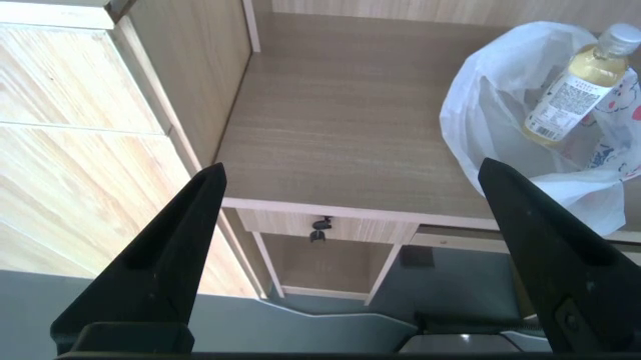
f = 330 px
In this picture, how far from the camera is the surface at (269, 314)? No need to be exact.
106 centimetres or so.

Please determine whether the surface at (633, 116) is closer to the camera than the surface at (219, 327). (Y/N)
Y

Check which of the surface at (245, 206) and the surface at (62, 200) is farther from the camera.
That's the surface at (62, 200).

